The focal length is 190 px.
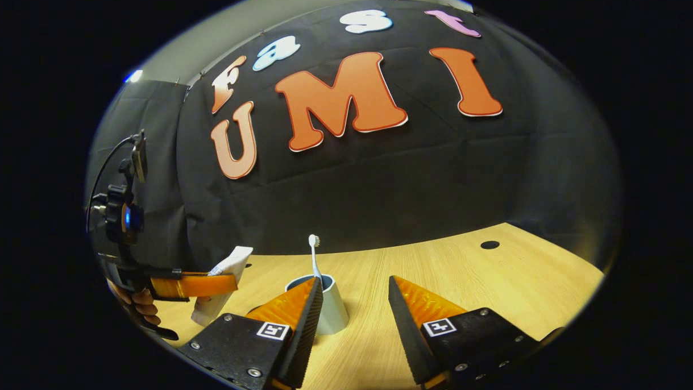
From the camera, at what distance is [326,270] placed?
518 millimetres

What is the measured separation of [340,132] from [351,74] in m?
0.22

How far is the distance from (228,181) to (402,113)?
740mm

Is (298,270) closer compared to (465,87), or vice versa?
(465,87)

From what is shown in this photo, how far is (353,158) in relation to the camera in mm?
529

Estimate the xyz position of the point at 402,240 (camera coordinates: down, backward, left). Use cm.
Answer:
(17.3, -57.5, -18.6)

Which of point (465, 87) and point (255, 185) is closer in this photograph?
point (465, 87)

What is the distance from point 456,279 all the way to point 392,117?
48.3 cm

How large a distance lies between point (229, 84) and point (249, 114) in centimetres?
29.5

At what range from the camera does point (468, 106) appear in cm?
37.4

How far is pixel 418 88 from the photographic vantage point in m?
0.40

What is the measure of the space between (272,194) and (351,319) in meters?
0.55

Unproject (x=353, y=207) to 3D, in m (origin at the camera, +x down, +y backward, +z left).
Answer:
(0.046, -0.579, -0.022)

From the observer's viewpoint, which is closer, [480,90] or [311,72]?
[480,90]

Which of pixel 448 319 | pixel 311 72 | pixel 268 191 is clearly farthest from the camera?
pixel 268 191

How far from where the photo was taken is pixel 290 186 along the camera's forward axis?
0.61m

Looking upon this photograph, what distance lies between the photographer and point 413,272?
1.288 feet

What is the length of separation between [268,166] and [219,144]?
1.089ft

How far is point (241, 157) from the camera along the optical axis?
63.7cm

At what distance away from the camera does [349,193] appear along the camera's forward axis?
568 mm

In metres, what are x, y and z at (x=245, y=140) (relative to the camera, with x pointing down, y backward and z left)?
(-0.244, -0.611, 0.393)

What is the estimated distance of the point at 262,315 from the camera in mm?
79

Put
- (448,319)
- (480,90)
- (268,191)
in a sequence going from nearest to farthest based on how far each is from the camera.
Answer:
(448,319) → (480,90) → (268,191)
